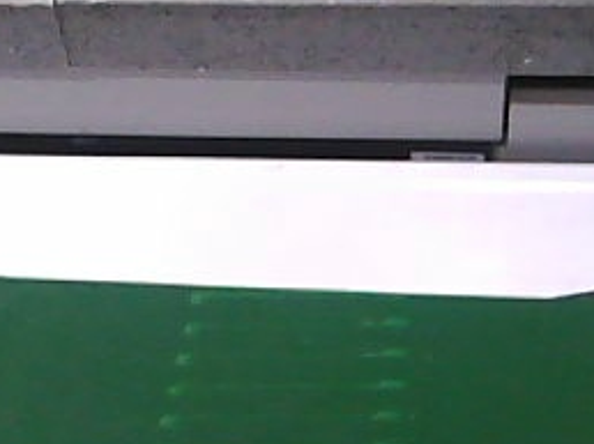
Input: Estimate the camera's range to the surface at (362,19). [m] Answer in JSON.
Output: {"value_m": 0.537}
Input: closer to camera: the surface at (323,238) or the surface at (433,323)? Answer in JSON.
Output: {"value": "surface at (433,323)"}
Input: ok so the surface at (109,65) and the surface at (590,295), which one is further away from the camera in this shot
Answer in JSON.
Output: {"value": "surface at (109,65)"}
Input: Is the surface at (332,54) nearer than 0.3 m to the camera or not? Answer in JSON.
Output: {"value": false}
Input: Please report the distance between the lens and the surface at (544,258). [m] Answer in JSON.
Output: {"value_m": 0.529}
